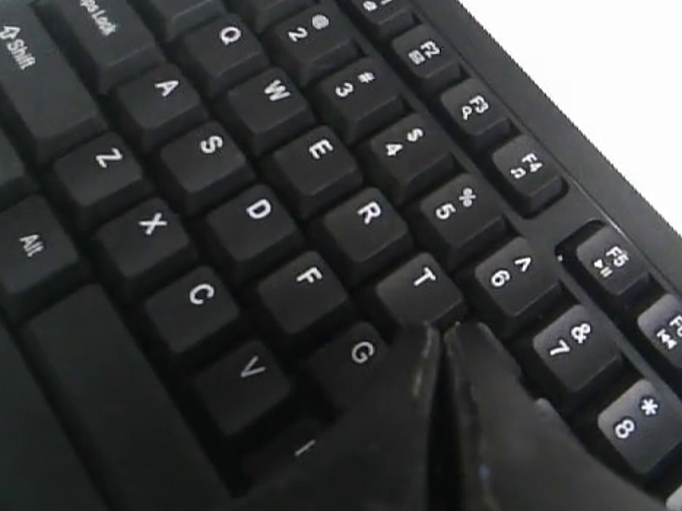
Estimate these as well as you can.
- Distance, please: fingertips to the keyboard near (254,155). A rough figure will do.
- The separation between the fingertips and the keyboard near (254,155) measures 3 inches.
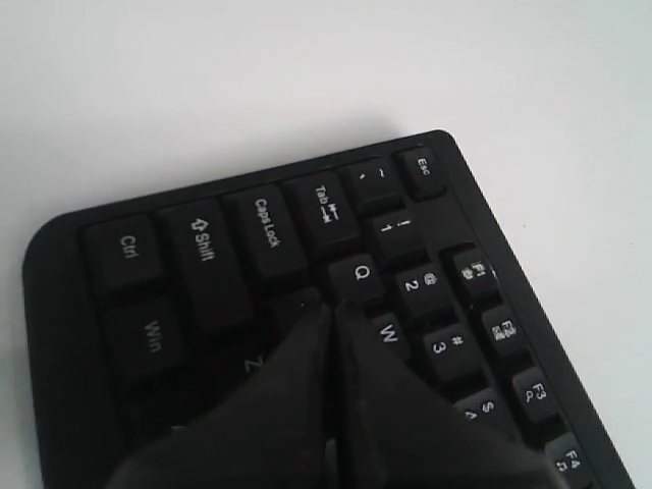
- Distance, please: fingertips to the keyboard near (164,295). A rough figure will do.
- The separation between the fingertips and the keyboard near (164,295) measures 2 inches.
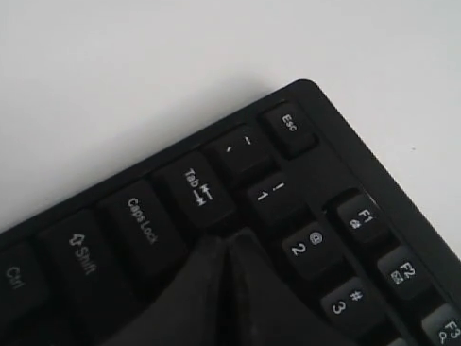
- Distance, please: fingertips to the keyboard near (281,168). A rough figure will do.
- The separation between the fingertips and the keyboard near (281,168) measures 2 inches.
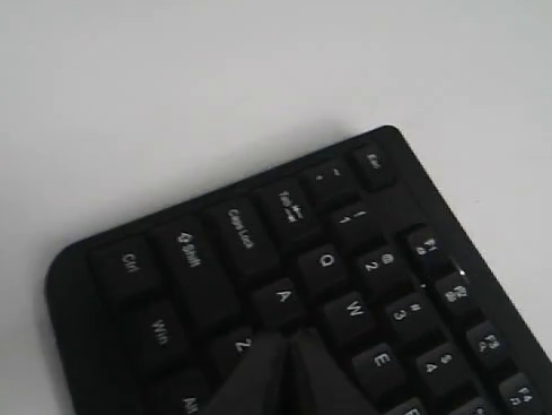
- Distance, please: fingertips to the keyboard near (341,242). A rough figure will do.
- The separation between the fingertips and the keyboard near (341,242) measures 3 inches.
